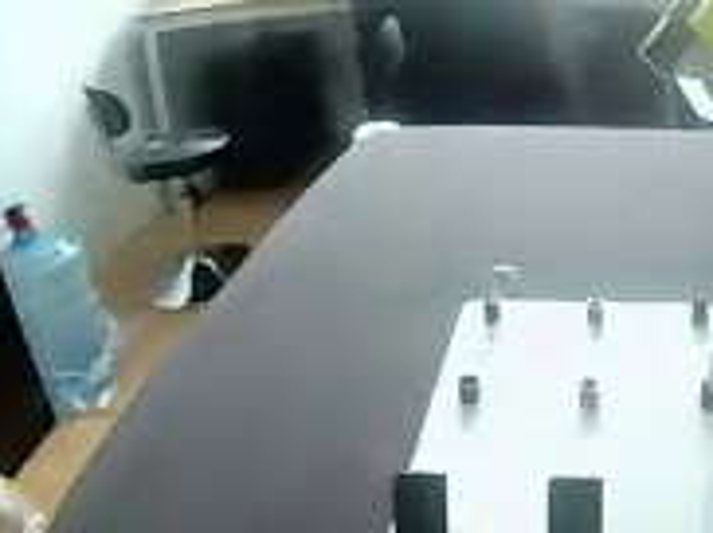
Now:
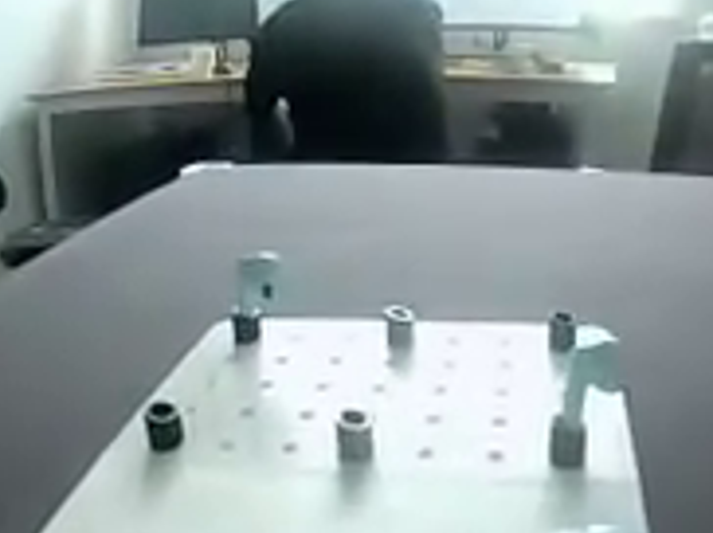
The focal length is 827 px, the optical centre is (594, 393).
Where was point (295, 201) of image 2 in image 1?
[466, 172]
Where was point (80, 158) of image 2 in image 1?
[187, 70]
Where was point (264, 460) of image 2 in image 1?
[532, 409]
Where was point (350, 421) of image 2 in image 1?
[588, 386]
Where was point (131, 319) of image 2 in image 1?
[386, 297]
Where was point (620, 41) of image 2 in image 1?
out of view
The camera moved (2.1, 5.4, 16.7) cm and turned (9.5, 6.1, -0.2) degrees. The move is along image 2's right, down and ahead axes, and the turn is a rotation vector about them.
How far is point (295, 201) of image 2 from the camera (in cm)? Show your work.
Match in image 1: (466, 172)
Lens distortion: too large to triangulate
Depth by eye ≈ 52.7 cm
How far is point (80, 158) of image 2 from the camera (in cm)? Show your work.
Match in image 1: (187, 70)
Lens distortion: too large to triangulate
Depth by eye ≈ 212.1 cm
